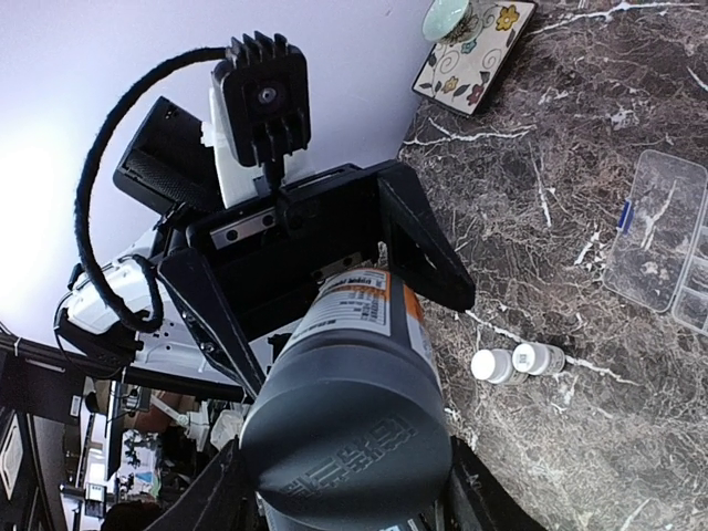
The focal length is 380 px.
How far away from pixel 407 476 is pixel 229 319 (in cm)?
8.8

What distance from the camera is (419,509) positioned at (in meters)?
0.081

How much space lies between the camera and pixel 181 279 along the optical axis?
0.486ft

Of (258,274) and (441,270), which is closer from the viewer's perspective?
(441,270)

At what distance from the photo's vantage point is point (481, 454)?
0.354m

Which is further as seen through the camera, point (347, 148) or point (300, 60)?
point (347, 148)

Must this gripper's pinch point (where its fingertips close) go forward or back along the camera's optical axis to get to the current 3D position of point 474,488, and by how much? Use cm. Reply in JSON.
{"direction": "back", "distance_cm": 2.5}

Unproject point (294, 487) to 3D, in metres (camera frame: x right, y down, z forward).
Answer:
(-0.012, 0.054, 0.082)

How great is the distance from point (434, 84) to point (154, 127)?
0.521 metres

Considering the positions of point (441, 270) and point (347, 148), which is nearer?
point (441, 270)

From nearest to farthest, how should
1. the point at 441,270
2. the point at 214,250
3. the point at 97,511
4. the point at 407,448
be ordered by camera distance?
the point at 407,448
the point at 441,270
the point at 214,250
the point at 97,511

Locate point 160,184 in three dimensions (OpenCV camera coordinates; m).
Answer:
(-0.115, -0.052, 0.217)

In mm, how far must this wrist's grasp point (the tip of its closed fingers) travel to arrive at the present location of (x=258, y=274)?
119

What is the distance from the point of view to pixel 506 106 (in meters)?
0.447

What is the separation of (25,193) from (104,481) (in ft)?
10.889

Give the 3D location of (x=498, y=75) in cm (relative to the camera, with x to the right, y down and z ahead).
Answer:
(22.3, -27.4, 46.8)

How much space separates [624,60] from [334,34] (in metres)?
0.475

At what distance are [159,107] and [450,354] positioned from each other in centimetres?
39.7

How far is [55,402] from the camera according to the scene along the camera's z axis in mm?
693

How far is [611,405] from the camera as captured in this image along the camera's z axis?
253 millimetres

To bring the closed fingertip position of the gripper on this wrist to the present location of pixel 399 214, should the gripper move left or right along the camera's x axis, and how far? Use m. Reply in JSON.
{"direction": "right", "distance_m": 0.026}

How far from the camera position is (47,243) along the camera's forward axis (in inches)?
21.76

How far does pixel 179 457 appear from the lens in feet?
10.017

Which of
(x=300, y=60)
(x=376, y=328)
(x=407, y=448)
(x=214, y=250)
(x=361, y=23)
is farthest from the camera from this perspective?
(x=361, y=23)

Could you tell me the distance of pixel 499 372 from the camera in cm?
31.4

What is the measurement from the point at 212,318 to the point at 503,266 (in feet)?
1.153

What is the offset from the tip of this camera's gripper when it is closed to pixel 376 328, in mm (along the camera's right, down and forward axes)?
(9, -35, 10)
